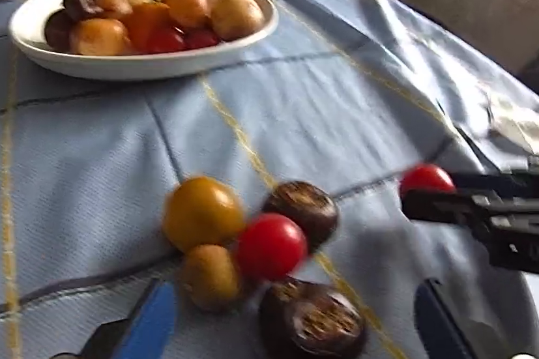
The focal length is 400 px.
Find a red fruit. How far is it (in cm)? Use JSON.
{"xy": [272, 246], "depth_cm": 17.0}
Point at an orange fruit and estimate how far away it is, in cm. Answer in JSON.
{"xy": [203, 210], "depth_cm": 17.5}
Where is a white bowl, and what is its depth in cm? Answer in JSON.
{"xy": [29, 19], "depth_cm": 29.8}
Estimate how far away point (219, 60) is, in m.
0.297
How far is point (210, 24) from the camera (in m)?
0.302
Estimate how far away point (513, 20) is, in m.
1.262
